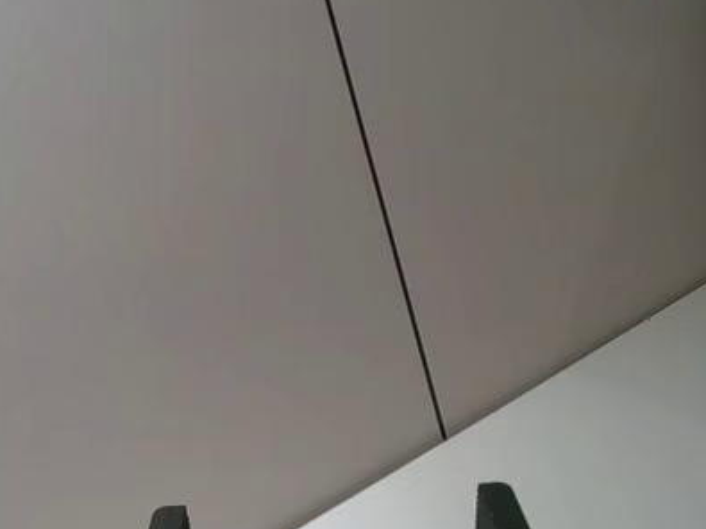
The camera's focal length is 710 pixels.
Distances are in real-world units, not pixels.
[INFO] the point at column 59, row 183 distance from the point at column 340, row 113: 20.5 cm.
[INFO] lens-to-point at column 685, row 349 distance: 64.0 cm.
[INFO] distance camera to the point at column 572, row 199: 64.7 cm.
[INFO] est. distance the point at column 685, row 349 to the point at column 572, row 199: 16.6 cm.
